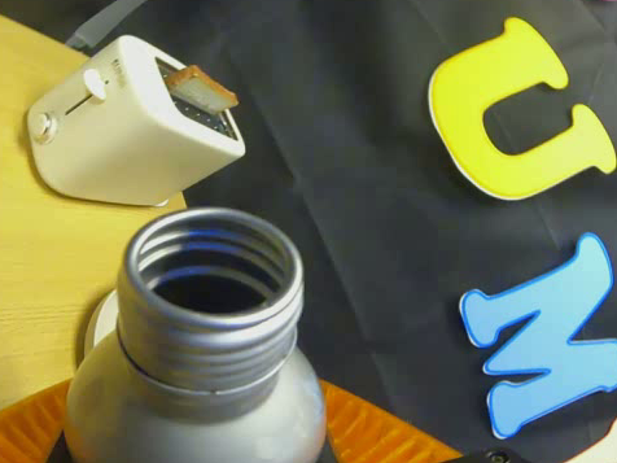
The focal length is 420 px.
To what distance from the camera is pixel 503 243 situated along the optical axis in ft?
2.032

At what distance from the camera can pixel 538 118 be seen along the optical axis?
610 mm

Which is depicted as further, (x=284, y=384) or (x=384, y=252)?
(x=384, y=252)

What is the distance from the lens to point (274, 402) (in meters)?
0.088

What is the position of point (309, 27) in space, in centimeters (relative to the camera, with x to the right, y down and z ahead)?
(2.2, -42.4, 70.1)

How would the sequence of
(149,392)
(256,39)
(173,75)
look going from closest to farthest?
(149,392) < (173,75) < (256,39)

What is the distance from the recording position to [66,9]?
0.739 meters

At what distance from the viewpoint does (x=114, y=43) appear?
1.086 ft

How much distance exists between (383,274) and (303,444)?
57.2cm

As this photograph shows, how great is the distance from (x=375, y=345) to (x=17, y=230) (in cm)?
53.8

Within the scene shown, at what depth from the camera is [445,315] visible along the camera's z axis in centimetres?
63.1

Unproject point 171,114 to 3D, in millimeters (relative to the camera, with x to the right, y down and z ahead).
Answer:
(-115, -117, 342)

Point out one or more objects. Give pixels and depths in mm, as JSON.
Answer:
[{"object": "white toaster", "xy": [134, 119], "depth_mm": 323}, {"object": "silver bottle", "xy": [195, 380], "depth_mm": 70}, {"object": "black cloth wall", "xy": [371, 119], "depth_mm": 667}]

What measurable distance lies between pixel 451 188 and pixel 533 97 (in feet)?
0.783

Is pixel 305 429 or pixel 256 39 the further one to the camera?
pixel 256 39

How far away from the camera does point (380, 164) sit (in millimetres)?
662

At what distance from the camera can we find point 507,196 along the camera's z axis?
615 millimetres
